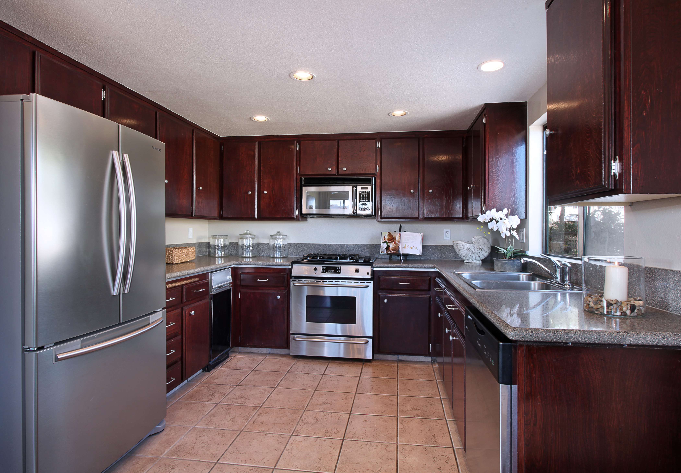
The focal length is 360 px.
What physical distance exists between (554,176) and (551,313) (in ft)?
2.01

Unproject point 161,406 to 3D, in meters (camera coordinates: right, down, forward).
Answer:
(-1.04, 0.99, 2.10)

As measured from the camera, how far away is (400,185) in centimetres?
364

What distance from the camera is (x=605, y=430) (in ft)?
3.76

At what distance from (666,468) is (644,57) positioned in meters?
1.28

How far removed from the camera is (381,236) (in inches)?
154

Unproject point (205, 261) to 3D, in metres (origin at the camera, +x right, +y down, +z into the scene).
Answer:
(-1.30, 0.24, 3.47)

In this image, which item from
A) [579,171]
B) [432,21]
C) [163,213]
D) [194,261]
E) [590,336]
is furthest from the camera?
[194,261]

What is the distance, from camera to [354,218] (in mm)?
3977

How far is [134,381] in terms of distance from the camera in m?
1.86

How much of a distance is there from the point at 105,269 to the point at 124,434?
0.84m

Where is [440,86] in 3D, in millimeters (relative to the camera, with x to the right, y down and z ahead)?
(688, -1037, 2500)

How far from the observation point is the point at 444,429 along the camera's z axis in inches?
85.8

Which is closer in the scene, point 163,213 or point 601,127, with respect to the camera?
point 601,127

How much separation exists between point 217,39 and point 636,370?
7.49 ft

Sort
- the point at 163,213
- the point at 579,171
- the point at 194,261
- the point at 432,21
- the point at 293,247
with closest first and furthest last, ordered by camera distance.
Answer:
the point at 579,171 < the point at 432,21 < the point at 163,213 < the point at 194,261 < the point at 293,247

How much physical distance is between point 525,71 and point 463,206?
4.86 ft

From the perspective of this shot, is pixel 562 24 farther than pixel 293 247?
No

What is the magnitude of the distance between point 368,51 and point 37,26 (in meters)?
1.67

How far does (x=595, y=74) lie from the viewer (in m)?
1.25

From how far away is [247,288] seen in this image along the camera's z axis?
350 centimetres

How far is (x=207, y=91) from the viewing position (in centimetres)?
263

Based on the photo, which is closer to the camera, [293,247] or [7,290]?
[7,290]
